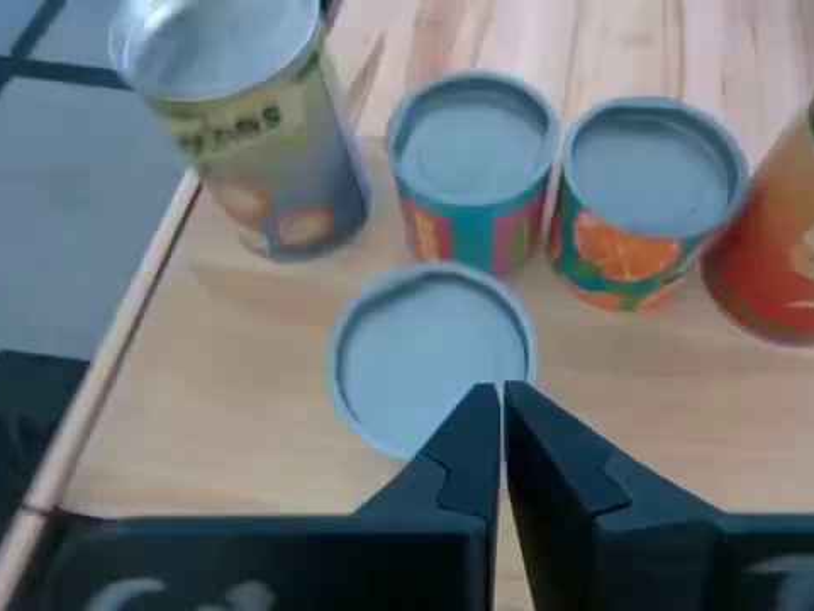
Query: What is the camera-frame offset (left/right, up/down, forward/back) of the small teal-and-red can located at (473,128) relative to the tall can located at (223,60)? Roughly is fine.
Result: right by 3 in, down by 0 in and forward by 2 in
Query: left or right: gripper position relative to the tin located at (655,170) in the image?
Result: left
Query: The tall can located at (223,60) stays where it is. Does the tin located at (655,170) need to move up or down in the image to get there?
Result: up
Query: Would the fingertips undershoot the level of the tin located at (655,170) were the gripper moved 1.7 in forward along its axis? Reply YES or NO.
Result: YES
